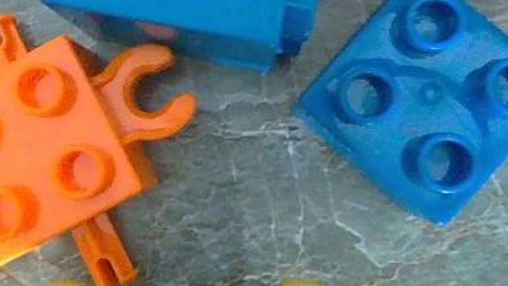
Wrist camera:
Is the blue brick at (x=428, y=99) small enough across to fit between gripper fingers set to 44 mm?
Yes
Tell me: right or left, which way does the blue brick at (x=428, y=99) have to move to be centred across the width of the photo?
Left
